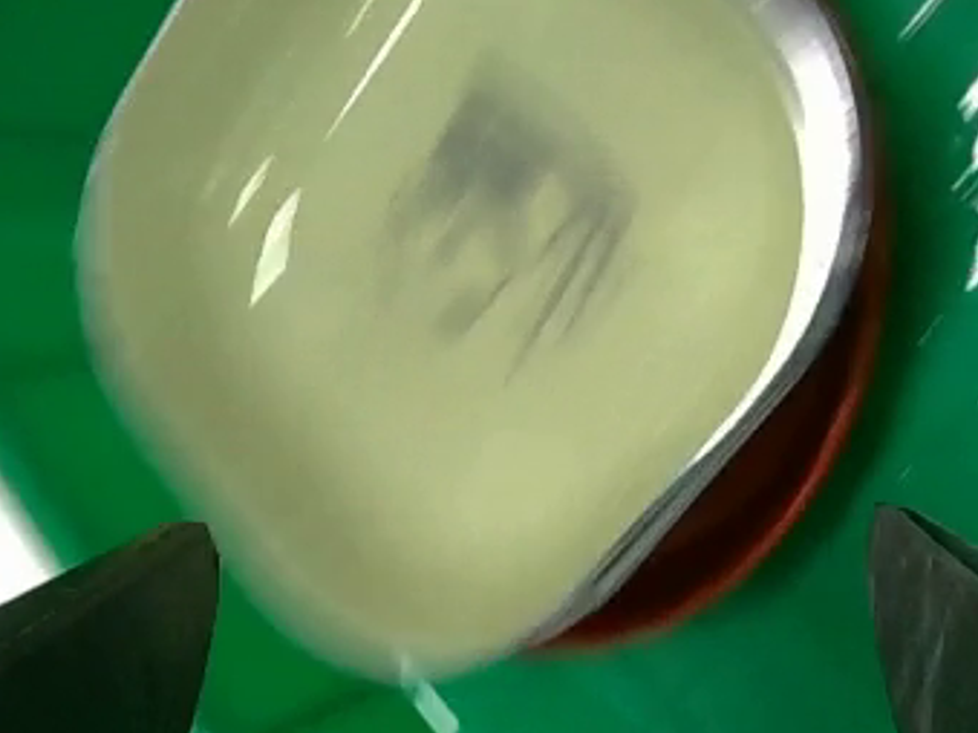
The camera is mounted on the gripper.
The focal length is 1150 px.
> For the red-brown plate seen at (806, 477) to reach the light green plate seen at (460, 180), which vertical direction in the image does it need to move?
up
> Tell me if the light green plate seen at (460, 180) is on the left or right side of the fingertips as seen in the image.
left
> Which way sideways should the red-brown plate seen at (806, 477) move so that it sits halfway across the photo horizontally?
left
